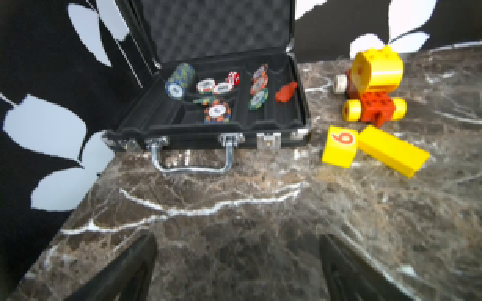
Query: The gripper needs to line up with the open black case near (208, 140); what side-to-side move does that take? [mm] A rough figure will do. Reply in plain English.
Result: My estimate is 36 mm left.
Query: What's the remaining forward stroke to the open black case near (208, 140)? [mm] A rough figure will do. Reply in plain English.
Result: It's 133 mm.
